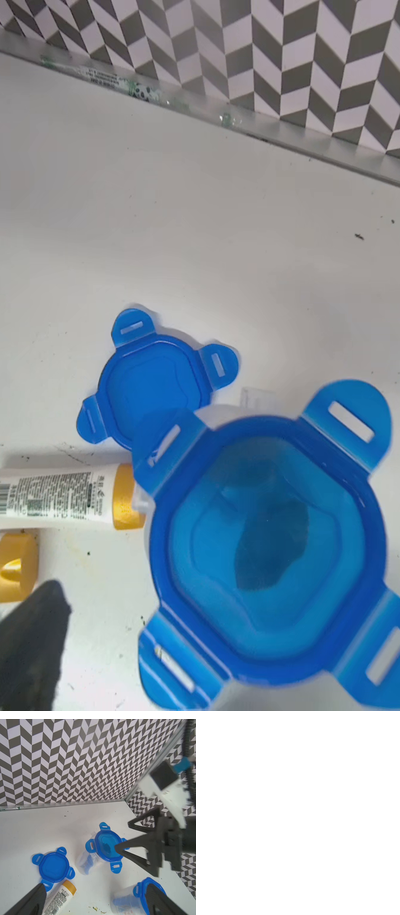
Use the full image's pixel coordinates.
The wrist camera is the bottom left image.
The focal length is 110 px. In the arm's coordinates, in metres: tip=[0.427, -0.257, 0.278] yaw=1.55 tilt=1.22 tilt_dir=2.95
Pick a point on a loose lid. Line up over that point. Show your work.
Loose lid: at (53, 866)
Spot straight below the gripper: (47, 912)
Offset right in the image ≈ -0.007 m, after correcting for the viewing angle (in raw pixels, the point is right of the landing spot)
Offset up in the image ≈ 0.102 m
Image right, in the arm's axes = (cos(yaw), sin(yaw)) = (cos(1.55), sin(1.55)) = (0.021, 1.000)
Image up, in the arm's axes = (-sin(yaw), cos(yaw)) = (-1.000, 0.021)
Move = offset right * image right + offset up * image up = -0.007 * (0.021, 1.000) + 0.102 * (-1.000, 0.021) = (-0.102, -0.005) m
Target = tip + move = (0.427, -0.257) + (-0.102, -0.005) = (0.325, -0.262) m
Distance to move = sqrt((-0.102)^2 + (-0.005)^2) = 0.102 m
Lined up before the move (within 0.02 m)? 0.102 >= 0.02, so no
